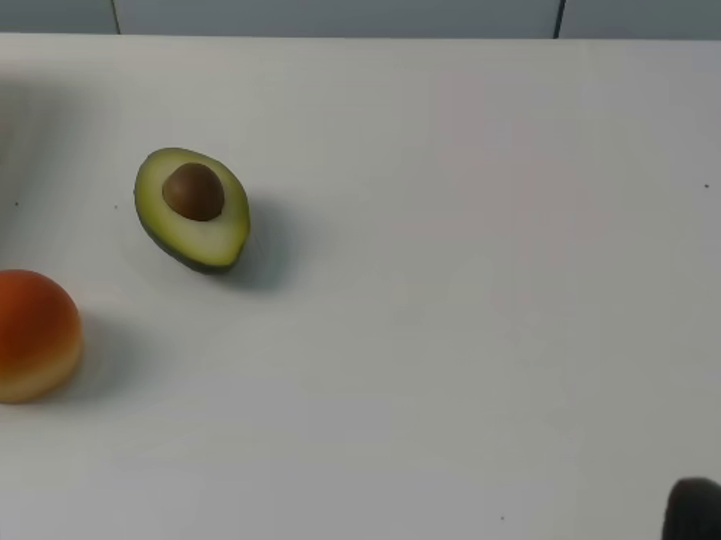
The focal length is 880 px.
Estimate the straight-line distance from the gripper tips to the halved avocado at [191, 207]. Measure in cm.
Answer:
The gap is 33.6cm.
